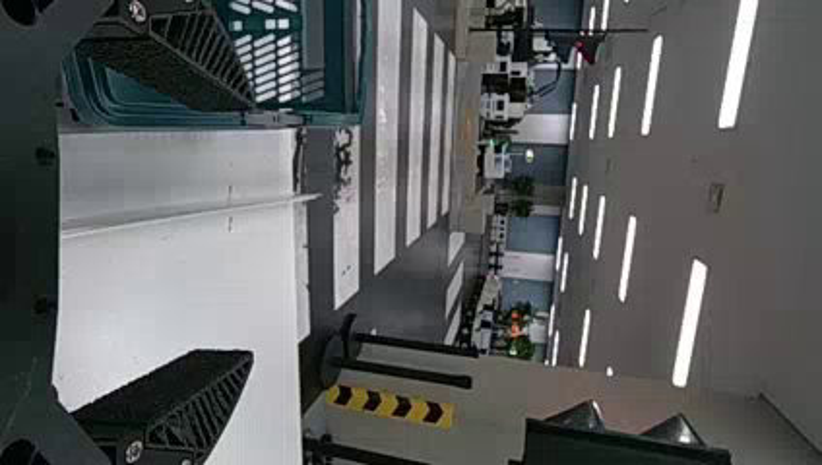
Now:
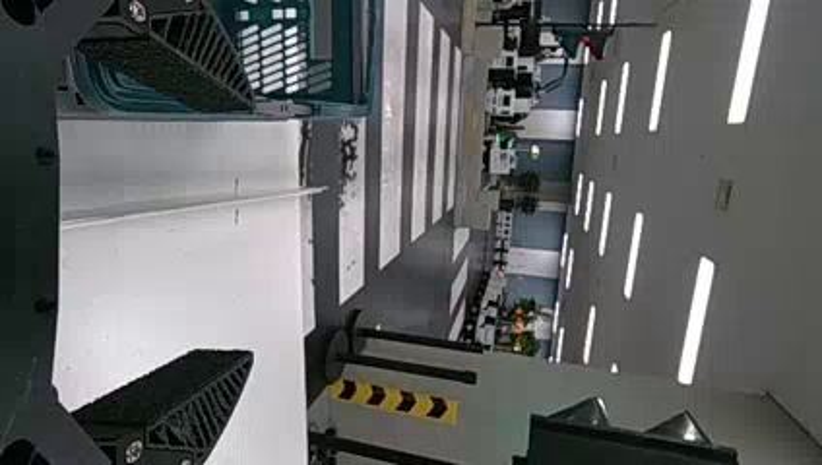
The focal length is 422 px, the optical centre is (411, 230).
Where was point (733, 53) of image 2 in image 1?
[723, 58]
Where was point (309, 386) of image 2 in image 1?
[303, 392]
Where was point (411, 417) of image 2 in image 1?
[407, 422]
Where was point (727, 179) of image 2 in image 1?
[719, 182]
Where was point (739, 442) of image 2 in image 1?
[733, 444]
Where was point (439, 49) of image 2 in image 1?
[432, 55]
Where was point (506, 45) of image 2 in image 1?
[500, 50]
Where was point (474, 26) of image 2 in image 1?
[467, 31]
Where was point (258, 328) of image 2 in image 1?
[253, 331]
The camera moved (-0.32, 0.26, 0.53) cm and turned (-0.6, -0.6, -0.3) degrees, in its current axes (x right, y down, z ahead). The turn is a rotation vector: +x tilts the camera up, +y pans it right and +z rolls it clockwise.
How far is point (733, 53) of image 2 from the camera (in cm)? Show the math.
Same point in image 1: (723, 58)
Lens distortion: small
With the camera's turn undone = (723, 58) rotated by (0.6, 0.6, 0.3) degrees = (732, 53)
Shift in x = 732 - 733 = -1 px, too small to triangulate
Depth ≈ 362.9 cm
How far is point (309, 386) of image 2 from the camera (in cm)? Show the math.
Same point in image 1: (303, 392)
Lens distortion: small
With the camera's turn undone = (303, 392) rotated by (0.6, 0.6, 0.3) degrees = (307, 386)
Shift in x = 307 - 309 = -2 px, too small to triangulate
Depth ≈ 235.4 cm
